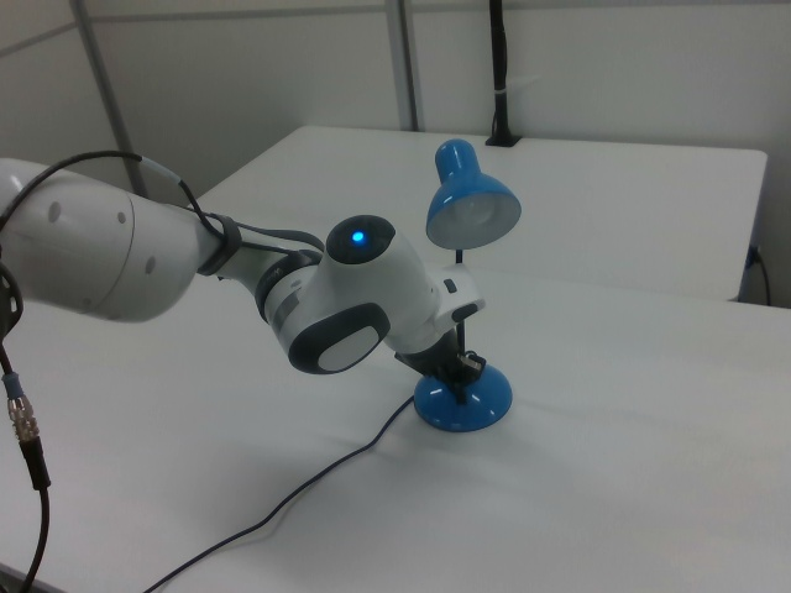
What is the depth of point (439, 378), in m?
0.999
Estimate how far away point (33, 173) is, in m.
0.559
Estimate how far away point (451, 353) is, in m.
0.914
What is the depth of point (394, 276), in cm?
76.3
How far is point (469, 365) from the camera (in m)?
0.937
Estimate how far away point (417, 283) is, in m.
0.793
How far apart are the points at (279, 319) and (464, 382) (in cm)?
29.1
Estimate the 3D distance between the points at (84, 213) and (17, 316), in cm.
9.2
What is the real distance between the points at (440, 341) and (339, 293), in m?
0.176
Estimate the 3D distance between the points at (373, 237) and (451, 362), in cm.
24.4
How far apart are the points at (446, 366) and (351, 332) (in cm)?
21.7
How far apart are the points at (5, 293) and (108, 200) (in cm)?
11.1
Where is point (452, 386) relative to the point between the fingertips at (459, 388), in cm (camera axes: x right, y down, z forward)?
-1.1, -0.7, -3.3
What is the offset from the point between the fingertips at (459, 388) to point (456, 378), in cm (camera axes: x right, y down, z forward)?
-0.8, -1.9, -5.0
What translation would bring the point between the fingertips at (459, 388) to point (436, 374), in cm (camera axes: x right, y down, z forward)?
-3.4, -2.5, -5.5
